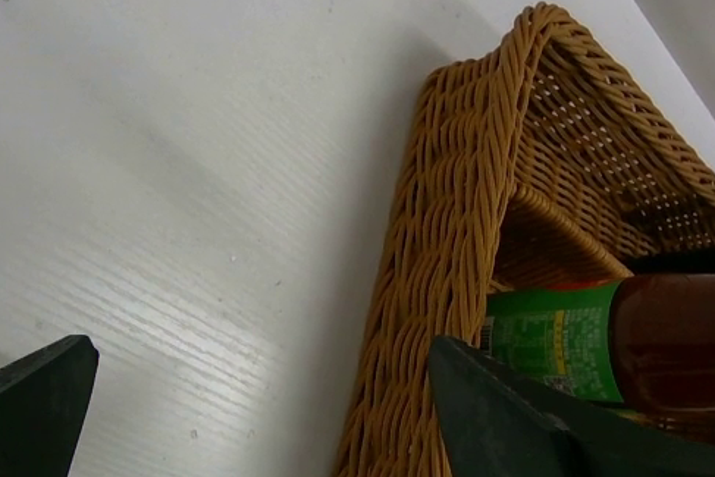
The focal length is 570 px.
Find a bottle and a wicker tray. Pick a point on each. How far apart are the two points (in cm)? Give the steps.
Bottle: pixel (658, 344), depth ≈ 19.2 cm
Wicker tray: pixel (546, 173), depth ≈ 33.7 cm
Gap in the image plane ≈ 9.1 cm
Depth gap = 33.7 − 19.2 = 14.5 cm
Total distance = √(gap in the image plane² + depth gap²) = √(9.1² + 14.5²) = 17.1 cm
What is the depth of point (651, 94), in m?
0.448
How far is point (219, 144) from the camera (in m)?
0.228
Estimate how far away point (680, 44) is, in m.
0.497
